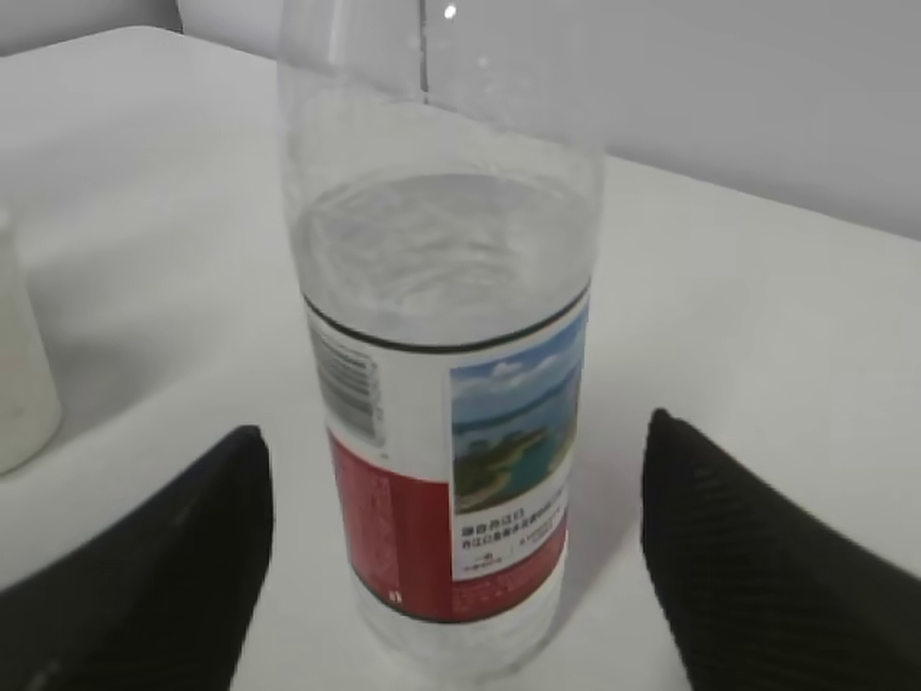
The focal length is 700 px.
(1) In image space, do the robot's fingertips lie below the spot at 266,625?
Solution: No
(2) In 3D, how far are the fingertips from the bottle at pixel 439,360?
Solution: About 1.0 in
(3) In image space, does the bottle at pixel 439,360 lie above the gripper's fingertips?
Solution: Yes
